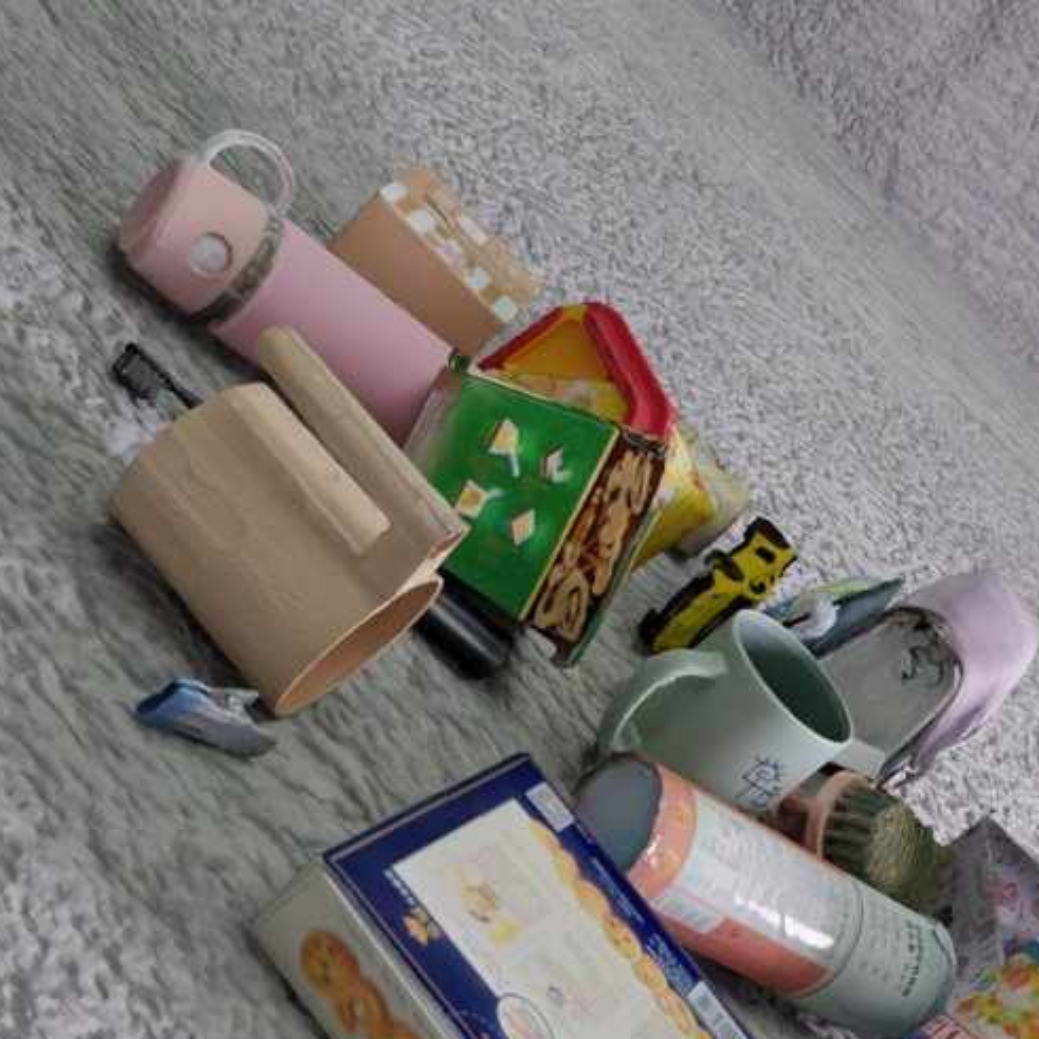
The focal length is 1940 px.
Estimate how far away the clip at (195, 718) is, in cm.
70.7
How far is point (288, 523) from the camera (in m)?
0.699
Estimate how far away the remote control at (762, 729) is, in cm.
101.7
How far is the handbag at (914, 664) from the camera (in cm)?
114.2
